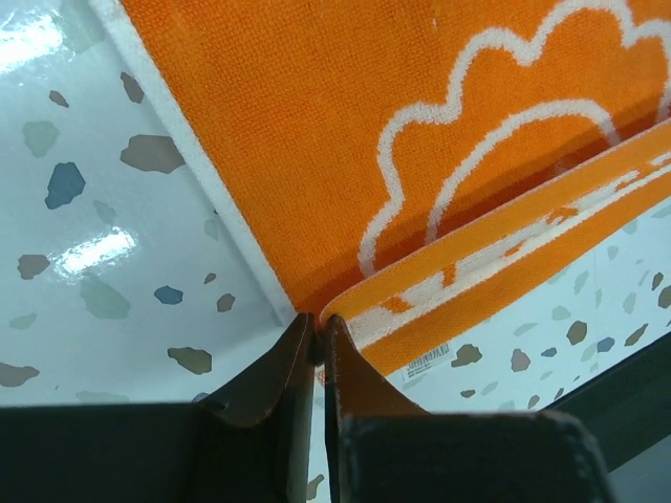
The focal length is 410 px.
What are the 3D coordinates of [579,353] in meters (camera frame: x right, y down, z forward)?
(0.146, 0.061, 0.250)

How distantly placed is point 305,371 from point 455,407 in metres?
0.168

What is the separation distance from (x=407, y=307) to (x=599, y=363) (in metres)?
0.172

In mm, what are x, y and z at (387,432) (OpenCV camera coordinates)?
(4, 14, 32)

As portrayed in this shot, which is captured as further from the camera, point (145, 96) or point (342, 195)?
point (342, 195)

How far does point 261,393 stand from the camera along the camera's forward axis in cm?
7.9

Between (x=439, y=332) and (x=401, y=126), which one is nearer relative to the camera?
(x=401, y=126)

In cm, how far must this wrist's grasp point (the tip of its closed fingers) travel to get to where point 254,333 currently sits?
3.5

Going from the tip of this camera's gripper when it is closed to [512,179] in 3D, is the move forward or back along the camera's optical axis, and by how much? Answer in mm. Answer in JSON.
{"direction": "forward", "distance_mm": 19}

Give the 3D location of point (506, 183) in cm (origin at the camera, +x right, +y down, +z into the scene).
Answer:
(6.8, -2.9, 16.7)

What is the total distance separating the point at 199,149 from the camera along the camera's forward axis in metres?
0.130

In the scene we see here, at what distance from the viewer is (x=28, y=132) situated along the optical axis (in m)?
0.116

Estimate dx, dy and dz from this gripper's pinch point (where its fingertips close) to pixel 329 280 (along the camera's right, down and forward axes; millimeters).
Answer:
(3, -14, 14)

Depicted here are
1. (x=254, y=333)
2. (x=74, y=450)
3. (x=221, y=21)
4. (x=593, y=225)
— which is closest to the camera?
(x=74, y=450)

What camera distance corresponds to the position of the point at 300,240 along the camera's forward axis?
0.152m

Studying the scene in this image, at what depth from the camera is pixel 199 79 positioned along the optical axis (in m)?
0.121

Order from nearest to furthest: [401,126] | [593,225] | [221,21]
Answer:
[221,21], [401,126], [593,225]

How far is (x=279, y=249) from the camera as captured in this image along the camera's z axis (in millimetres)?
151

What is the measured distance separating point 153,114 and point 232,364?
0.330ft

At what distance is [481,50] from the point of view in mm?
141

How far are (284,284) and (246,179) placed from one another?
0.043 metres

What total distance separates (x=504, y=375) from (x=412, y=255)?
0.122m

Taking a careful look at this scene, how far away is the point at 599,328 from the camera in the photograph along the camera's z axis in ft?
0.808

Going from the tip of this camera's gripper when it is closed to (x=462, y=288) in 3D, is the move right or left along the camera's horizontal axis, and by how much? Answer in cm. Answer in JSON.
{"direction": "right", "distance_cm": 6.1}

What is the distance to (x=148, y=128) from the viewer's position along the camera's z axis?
0.125 meters

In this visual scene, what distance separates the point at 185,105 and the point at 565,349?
0.791 feet

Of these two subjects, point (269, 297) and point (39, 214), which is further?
point (269, 297)
